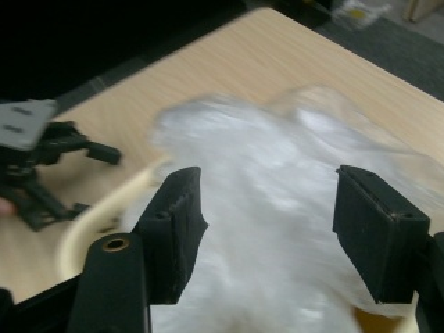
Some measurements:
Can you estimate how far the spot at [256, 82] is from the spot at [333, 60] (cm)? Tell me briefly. Close to 12.2 centimetres.
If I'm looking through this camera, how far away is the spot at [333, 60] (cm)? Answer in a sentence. The spot at [333, 60] sits about 43.8 centimetres away.
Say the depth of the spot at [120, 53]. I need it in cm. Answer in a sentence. Its depth is about 122.5 centimetres.
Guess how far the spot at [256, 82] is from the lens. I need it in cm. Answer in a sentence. Its depth is about 43.6 centimetres.
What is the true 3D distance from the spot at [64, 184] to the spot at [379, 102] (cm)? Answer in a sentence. It's about 41.7 centimetres.
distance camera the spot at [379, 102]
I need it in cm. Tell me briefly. Somewhere near 38.2 centimetres.
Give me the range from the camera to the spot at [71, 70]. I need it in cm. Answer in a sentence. The camera is 116.2 centimetres from the spot at [71, 70].
